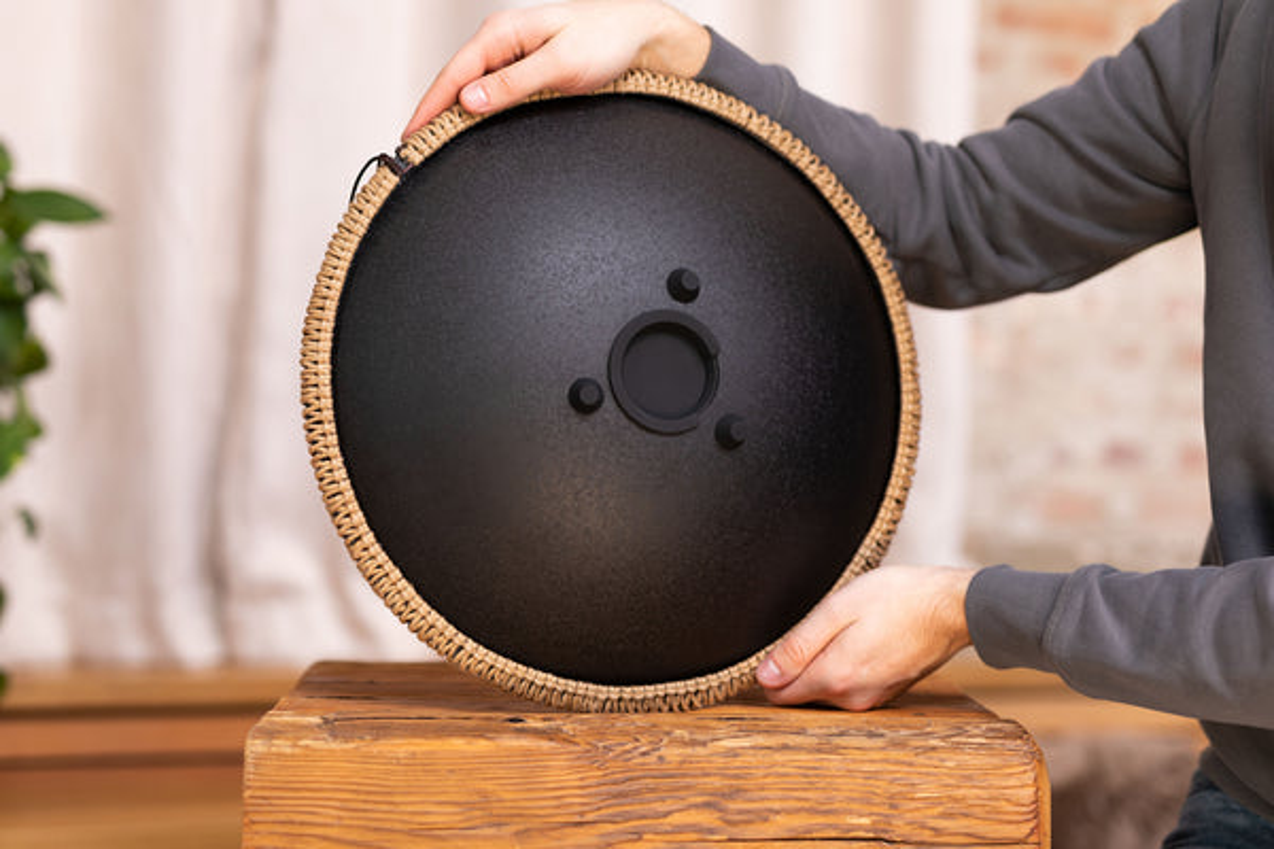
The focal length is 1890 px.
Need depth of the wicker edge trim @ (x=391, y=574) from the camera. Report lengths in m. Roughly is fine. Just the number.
1.10

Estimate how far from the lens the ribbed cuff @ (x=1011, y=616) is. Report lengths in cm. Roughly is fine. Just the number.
113

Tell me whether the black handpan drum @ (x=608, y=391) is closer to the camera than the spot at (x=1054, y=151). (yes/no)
yes

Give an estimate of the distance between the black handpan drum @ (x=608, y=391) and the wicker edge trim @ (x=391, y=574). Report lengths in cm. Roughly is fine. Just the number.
16

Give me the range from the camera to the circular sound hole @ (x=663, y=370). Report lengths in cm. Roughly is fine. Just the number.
110

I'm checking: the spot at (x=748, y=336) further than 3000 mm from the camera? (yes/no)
no

